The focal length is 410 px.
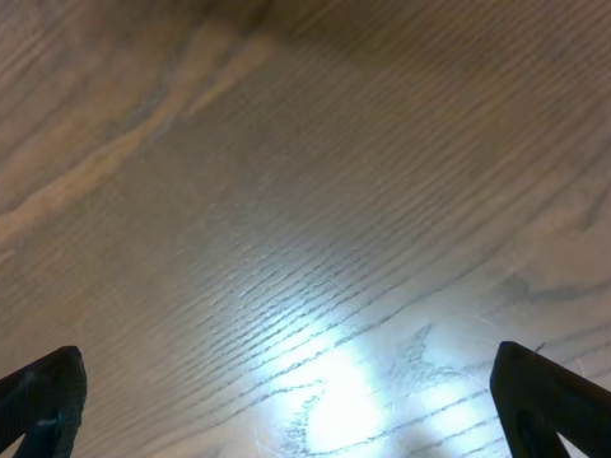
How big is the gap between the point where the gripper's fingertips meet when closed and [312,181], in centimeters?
15.6

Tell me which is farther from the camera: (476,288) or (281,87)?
(476,288)

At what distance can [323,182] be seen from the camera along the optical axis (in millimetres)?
237

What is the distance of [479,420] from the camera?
10.49 inches

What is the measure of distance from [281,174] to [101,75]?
117 mm

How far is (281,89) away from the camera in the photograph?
227 mm

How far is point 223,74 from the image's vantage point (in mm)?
226

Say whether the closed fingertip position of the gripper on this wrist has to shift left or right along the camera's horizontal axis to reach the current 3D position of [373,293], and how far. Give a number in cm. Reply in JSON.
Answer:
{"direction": "right", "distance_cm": 4.6}

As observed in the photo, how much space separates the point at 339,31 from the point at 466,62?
7.0cm

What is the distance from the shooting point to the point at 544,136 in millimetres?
231

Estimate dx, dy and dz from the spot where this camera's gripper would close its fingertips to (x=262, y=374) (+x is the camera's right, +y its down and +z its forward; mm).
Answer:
(-22, 58, 168)

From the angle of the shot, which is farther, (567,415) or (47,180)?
(47,180)

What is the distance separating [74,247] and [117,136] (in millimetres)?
74

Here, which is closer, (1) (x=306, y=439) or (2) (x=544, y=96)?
(2) (x=544, y=96)

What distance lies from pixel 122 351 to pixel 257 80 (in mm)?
189

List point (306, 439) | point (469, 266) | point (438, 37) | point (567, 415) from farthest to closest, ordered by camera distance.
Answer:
point (306, 439), point (469, 266), point (438, 37), point (567, 415)

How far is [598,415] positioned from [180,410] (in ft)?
0.842

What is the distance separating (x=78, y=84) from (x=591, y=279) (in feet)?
1.039

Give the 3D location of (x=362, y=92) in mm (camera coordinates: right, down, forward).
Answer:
(31, -75, 227)

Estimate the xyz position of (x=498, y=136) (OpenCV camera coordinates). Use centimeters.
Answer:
(10.6, -5.1, 23.1)

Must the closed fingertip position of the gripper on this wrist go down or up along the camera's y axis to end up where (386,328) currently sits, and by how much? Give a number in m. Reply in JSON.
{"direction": "down", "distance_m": 0.026}

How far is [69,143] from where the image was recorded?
23.5cm

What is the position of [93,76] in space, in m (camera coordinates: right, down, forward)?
(-0.120, -0.086, 0.227)

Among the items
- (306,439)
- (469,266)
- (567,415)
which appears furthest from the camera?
(306,439)

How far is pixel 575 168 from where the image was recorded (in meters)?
0.234

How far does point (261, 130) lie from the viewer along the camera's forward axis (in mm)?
232

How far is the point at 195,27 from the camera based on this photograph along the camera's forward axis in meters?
0.221
